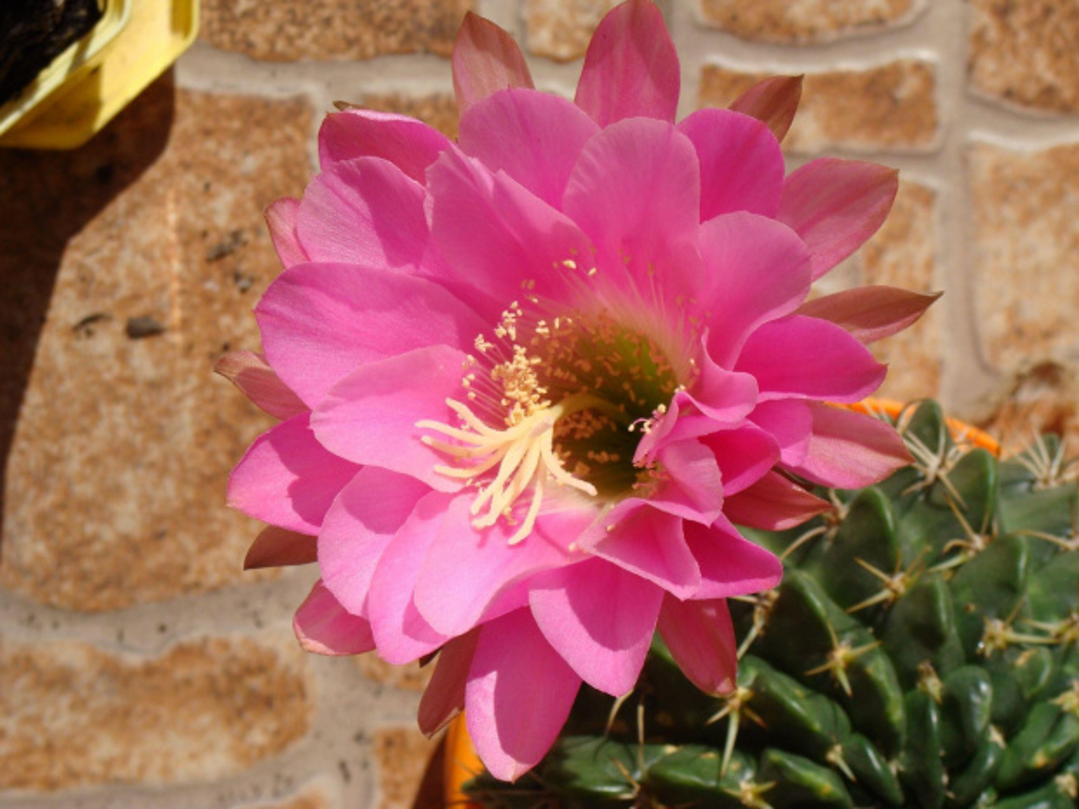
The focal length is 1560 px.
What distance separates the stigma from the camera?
Approximately 23.3 centimetres.

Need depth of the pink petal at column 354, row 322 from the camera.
The camera is 22.6 centimetres from the pink petal at column 354, row 322.

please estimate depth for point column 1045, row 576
About 27.7 centimetres from the camera.

